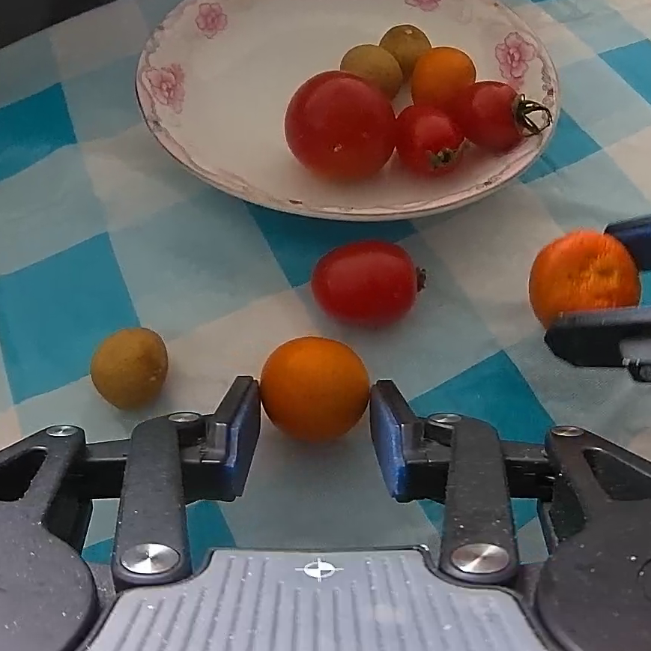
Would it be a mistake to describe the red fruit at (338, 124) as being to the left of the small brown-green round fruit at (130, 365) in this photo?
yes
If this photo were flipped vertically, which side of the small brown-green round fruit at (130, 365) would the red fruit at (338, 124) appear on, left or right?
right
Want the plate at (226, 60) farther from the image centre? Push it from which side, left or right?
right
